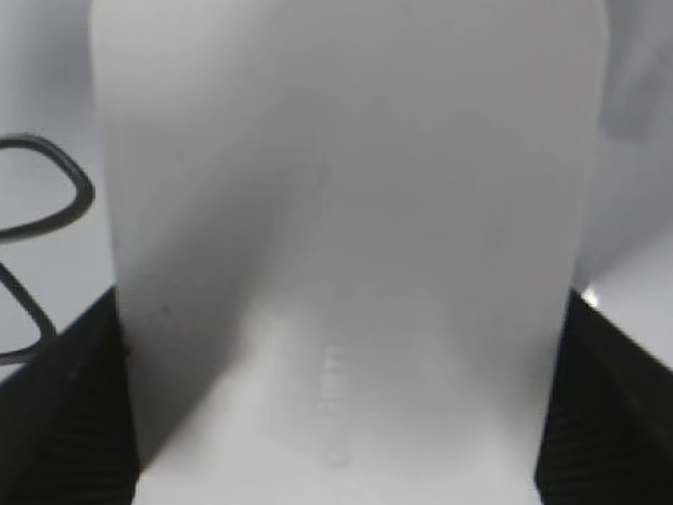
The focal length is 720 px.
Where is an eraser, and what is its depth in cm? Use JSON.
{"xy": [346, 184], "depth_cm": 9.3}
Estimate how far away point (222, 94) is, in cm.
9.0
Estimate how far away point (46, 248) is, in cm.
14.1
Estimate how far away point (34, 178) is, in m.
0.134
